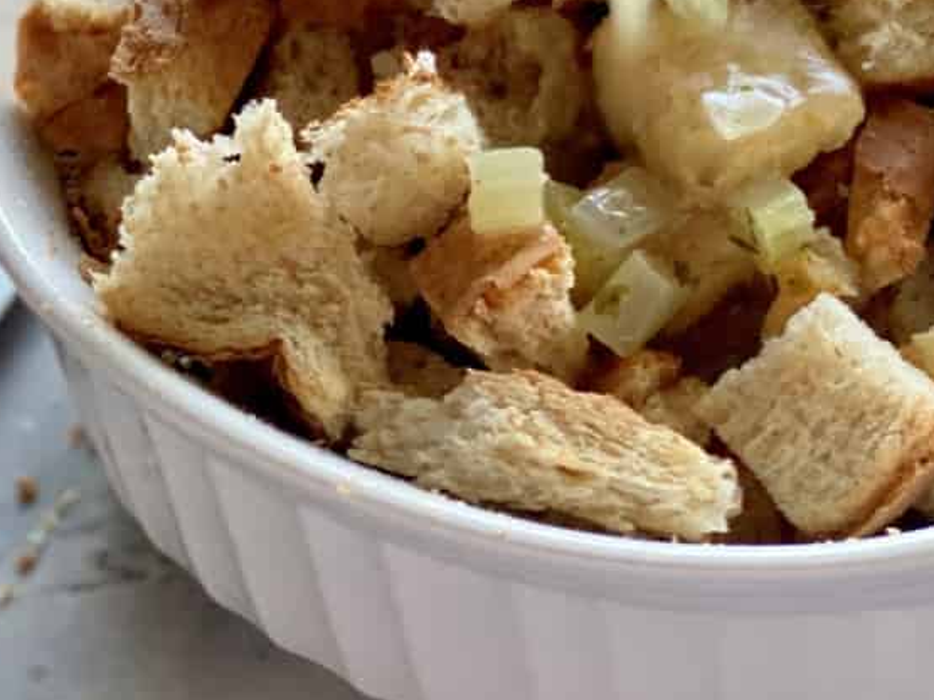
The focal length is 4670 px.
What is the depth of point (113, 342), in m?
0.534
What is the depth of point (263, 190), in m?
0.531
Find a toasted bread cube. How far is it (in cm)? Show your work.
Pixel: (551, 456)
Edges: (359, 416), (736, 497)
Span in the image = √((736 − 359)² + (497 − 416)²) = 386 px
Physical span ≈ 4.3 cm
Depth = focal length × physical span ÷ span in the image = 4670 × 4.3 ÷ 386 = 52.0 cm
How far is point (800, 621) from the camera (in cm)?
51.7
